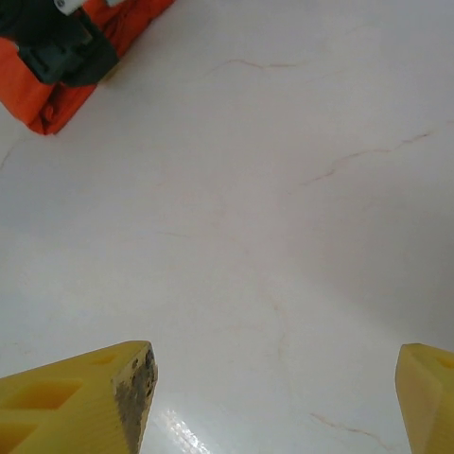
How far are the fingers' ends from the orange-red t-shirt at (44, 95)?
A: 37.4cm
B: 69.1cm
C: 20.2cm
A: 37.4cm

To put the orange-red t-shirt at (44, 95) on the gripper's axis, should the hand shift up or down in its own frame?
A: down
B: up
B: up

